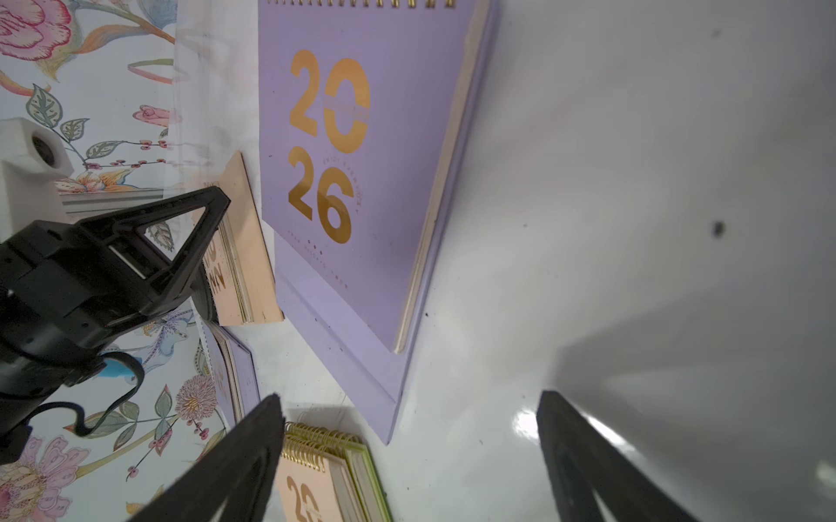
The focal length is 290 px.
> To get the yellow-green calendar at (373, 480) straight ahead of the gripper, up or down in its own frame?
down
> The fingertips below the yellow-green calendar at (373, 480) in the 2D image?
no
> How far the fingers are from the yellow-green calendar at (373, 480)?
13.6 cm
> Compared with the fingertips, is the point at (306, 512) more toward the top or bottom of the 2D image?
bottom
